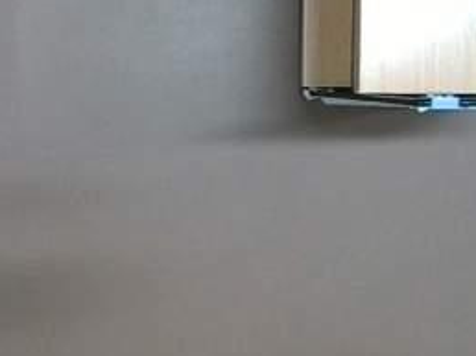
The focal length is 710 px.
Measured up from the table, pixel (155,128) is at 0.00 m.
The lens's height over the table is 0.64 m.
